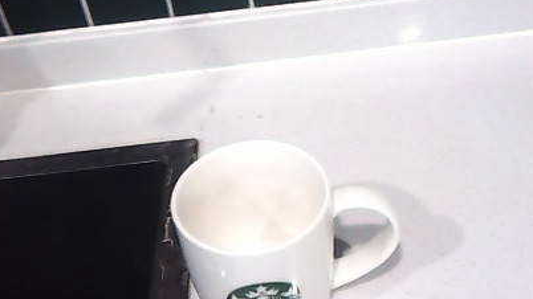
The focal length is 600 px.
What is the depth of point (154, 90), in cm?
57.8
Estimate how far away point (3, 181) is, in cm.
48.5
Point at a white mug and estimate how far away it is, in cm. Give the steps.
Pixel: (256, 205)
Endpoints: (203, 157), (331, 289)
Size in the image = √((331 − 203)² + (289 − 157)²) = 184 px
Physical size ≈ 10.6 cm
Distance = focal length × physical size / size in the image = 600 × 10.6 / 184 = 34.6 cm
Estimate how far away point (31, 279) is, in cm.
54.5
